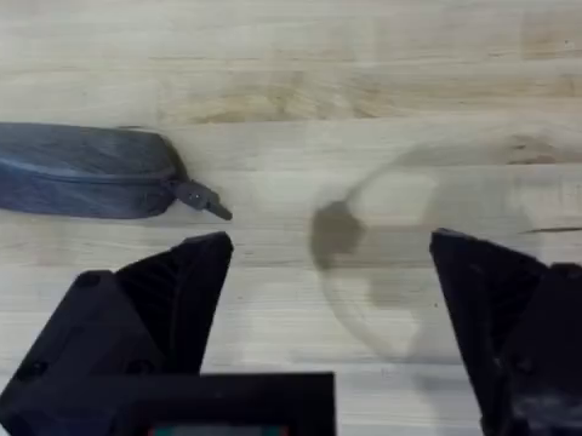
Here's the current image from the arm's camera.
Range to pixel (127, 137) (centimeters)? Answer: 40.6 centimeters
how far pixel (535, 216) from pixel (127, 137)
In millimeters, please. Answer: 366 millimeters
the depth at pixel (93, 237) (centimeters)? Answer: 45.4 centimeters
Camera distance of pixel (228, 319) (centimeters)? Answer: 43.0 centimeters
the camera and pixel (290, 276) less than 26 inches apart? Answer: yes
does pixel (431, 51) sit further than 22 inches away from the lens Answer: no
